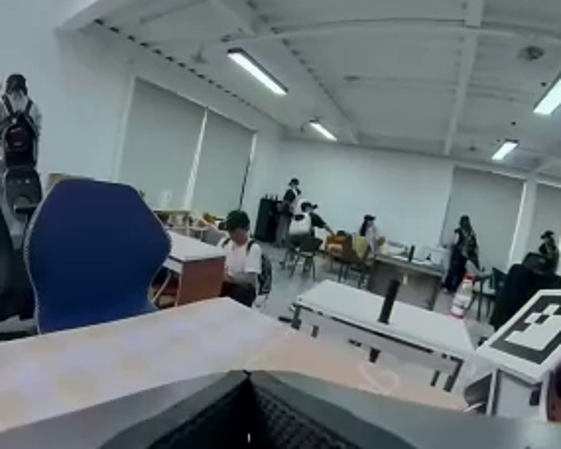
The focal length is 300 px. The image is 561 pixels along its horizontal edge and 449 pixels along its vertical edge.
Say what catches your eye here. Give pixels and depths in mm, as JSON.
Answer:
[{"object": "blue office chair", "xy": [93, 253], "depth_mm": 763}, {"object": "white desk", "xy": [371, 310], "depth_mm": 1217}]

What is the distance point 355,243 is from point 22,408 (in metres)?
4.340

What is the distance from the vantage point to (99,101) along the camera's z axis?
3.058 metres

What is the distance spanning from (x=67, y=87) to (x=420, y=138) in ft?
16.405

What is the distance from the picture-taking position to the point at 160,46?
10.992 feet

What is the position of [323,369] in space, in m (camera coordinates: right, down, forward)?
(0.062, 0.198, 0.385)

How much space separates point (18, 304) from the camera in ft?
2.268

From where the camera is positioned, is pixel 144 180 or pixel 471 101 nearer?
pixel 471 101

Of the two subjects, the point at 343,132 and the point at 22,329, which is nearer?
the point at 22,329

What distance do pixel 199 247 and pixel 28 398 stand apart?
1614mm

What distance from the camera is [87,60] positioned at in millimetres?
2774

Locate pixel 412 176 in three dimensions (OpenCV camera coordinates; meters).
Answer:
(2.179, -0.791, 4.755)

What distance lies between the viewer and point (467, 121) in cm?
397.4

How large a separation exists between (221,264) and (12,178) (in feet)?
5.710

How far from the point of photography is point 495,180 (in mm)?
4430

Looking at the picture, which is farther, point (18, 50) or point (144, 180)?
point (144, 180)

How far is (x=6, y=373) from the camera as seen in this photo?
196mm

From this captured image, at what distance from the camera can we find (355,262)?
433.7cm
